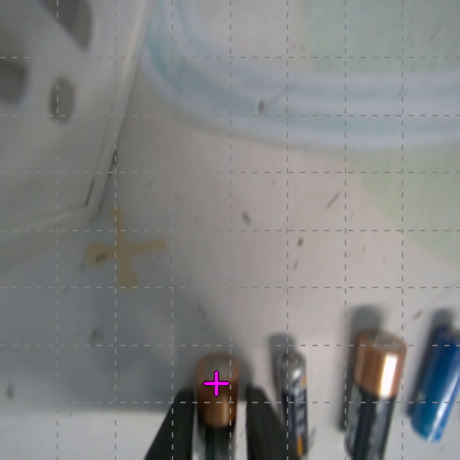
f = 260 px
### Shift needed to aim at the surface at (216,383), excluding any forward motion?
Left 0.002 meters, then up 0.014 meters

